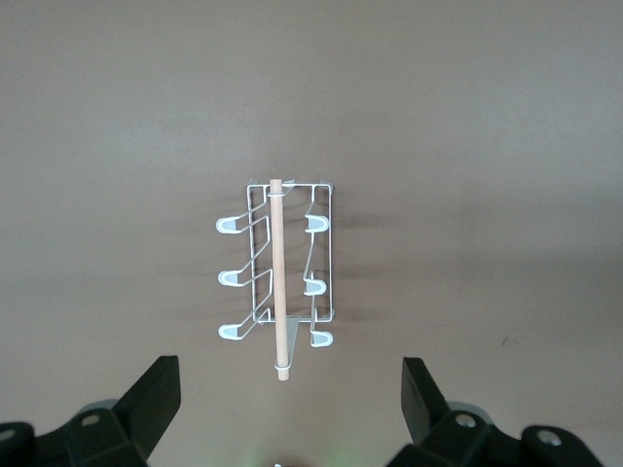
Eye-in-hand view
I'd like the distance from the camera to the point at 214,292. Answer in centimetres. That's 64.0 centimetres.
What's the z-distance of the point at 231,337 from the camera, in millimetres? It's about 485 millimetres away.
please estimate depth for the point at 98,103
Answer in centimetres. 58.8 centimetres or so.
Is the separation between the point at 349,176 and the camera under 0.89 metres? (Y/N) Y
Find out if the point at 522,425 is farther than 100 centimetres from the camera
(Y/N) N
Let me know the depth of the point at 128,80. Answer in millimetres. 580 millimetres from the camera.
